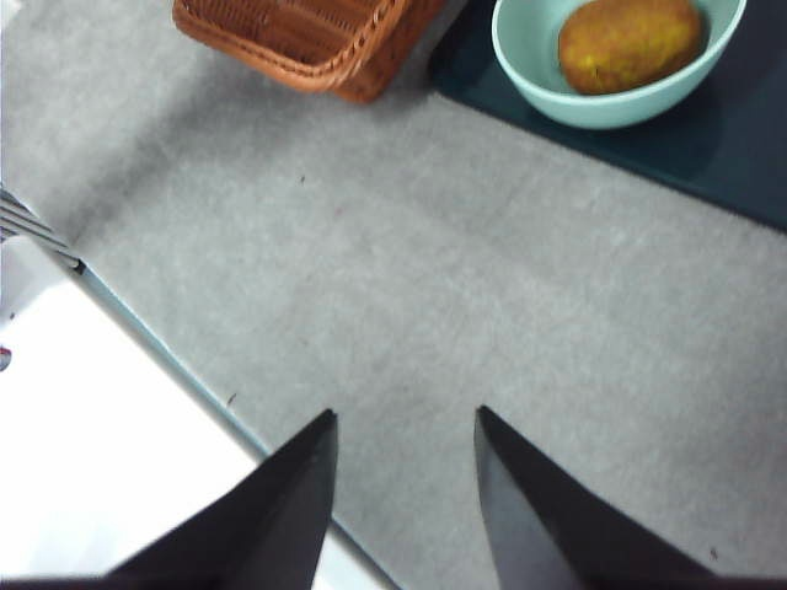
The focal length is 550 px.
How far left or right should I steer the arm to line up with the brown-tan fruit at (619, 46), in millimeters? right 109 mm
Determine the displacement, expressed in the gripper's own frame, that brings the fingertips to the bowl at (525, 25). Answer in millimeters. right 69 mm, up 100 mm, forward 245 mm
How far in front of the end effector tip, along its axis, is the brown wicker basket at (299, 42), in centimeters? approximately 36.2 cm
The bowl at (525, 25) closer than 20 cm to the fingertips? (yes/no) no
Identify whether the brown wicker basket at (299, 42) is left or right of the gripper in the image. left
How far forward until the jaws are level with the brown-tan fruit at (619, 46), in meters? approximately 0.206 m
